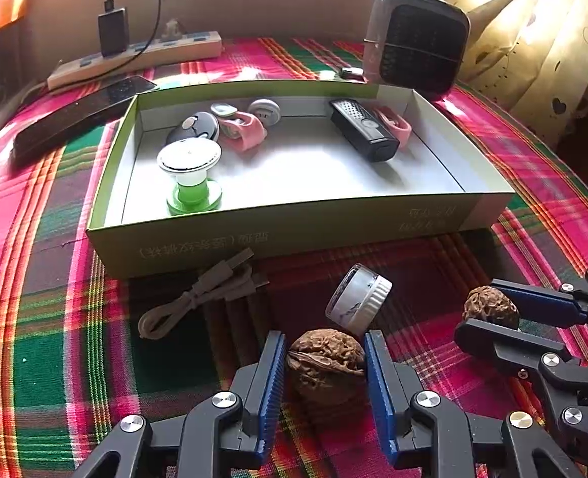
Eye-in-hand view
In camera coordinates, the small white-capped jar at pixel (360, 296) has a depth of 11.8 cm.
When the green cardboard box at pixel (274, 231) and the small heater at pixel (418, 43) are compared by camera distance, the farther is the small heater.
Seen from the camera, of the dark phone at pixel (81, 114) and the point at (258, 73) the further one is the point at (258, 73).
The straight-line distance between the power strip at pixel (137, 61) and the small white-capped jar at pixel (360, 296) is 41.3 cm.
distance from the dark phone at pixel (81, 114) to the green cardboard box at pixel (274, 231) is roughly 24.6 cm
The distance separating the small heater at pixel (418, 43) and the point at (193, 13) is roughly 39.5 cm.
